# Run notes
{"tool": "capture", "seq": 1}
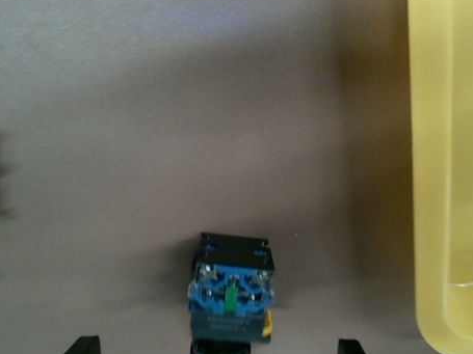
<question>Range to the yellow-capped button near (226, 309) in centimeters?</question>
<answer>16.6cm</answer>
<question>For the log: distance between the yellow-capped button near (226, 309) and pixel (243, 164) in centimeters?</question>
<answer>6.2cm</answer>
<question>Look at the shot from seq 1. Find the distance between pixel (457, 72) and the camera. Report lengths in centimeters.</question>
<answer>16.1cm</answer>
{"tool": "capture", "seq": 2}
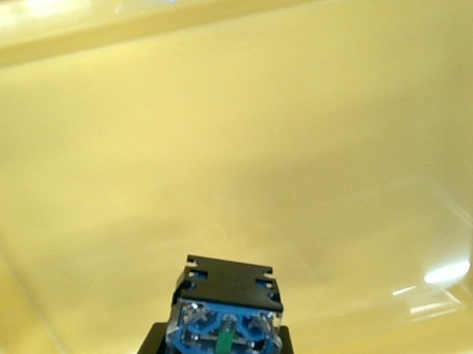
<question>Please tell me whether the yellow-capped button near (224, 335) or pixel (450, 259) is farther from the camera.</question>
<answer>pixel (450, 259)</answer>
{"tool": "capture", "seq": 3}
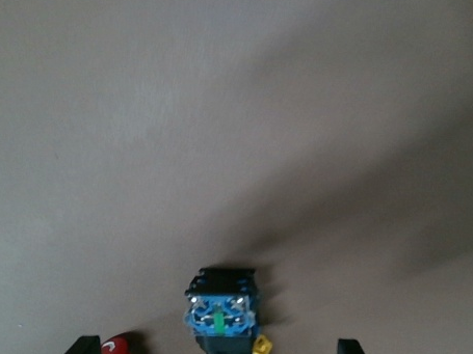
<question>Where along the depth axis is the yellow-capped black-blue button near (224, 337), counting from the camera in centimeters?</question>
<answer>19.6cm</answer>
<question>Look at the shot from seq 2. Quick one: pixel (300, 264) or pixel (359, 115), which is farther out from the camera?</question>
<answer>pixel (300, 264)</answer>
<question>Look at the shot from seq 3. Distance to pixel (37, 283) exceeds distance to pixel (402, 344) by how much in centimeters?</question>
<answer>3.6cm</answer>
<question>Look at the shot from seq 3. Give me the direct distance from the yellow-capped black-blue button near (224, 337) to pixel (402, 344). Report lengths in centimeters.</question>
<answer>9.9cm</answer>
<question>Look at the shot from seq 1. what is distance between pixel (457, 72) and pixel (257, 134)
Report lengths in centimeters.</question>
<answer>8.5cm</answer>
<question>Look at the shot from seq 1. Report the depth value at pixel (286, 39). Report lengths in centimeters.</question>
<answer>15.8cm</answer>
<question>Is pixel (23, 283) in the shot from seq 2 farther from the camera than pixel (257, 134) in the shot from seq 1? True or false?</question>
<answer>true</answer>
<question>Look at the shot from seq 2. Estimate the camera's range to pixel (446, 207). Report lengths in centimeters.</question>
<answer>23.7cm</answer>
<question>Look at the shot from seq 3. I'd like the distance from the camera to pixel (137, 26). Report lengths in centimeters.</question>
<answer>19.3cm</answer>
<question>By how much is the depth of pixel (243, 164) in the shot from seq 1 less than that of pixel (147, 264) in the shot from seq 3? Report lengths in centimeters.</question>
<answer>5.4cm</answer>
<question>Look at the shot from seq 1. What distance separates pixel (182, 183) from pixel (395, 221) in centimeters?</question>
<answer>10.0cm</answer>
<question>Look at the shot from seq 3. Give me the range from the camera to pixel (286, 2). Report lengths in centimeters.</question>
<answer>17.8cm</answer>
